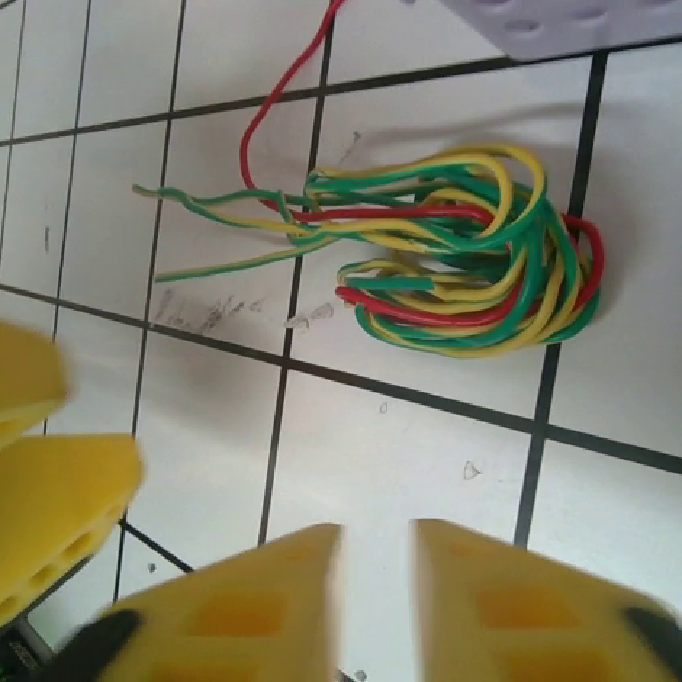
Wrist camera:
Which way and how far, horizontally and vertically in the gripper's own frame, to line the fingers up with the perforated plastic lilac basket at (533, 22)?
0.036 m to the right and 0.079 m up
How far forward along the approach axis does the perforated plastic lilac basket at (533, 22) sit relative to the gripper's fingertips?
About 0.082 m
